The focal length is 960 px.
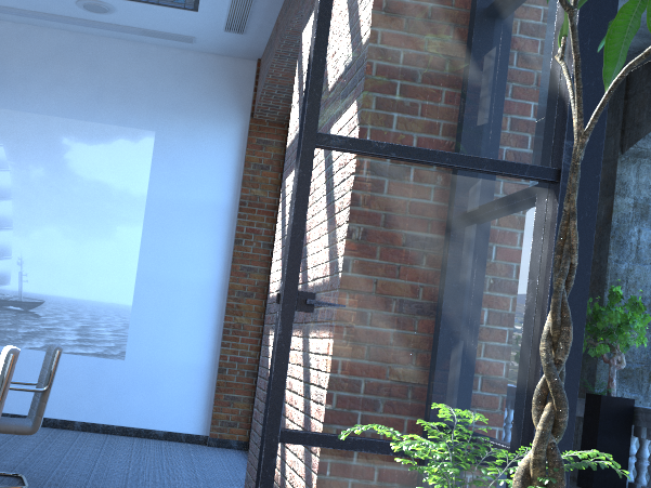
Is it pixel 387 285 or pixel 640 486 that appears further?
pixel 640 486

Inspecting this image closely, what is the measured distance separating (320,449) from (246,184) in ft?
24.0

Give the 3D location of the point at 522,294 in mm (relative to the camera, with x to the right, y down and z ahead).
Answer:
(566, 147, 2793)

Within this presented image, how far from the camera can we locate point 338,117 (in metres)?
2.74

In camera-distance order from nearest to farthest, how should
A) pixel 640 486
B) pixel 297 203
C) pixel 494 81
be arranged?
1. pixel 297 203
2. pixel 494 81
3. pixel 640 486

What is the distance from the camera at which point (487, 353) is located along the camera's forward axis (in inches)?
109

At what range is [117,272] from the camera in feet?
31.5

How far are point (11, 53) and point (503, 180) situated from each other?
26.0 ft

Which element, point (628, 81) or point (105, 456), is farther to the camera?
point (628, 81)

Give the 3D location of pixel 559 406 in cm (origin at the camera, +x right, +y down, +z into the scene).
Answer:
(36, 25, 151)

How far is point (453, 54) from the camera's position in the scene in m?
2.82

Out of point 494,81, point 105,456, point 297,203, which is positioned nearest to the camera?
point 297,203

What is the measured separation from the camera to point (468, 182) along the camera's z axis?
279 cm

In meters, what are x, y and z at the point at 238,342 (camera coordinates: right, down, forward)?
(-0.88, 1.00, 9.66)

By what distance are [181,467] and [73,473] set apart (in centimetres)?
119

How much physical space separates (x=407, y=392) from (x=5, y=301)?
24.6 ft

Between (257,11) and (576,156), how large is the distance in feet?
24.0

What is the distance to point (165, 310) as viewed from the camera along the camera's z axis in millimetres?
9653

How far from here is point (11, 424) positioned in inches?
232

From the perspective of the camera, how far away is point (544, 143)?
2843mm

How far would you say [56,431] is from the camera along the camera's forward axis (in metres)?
9.16

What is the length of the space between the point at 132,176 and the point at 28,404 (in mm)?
2506
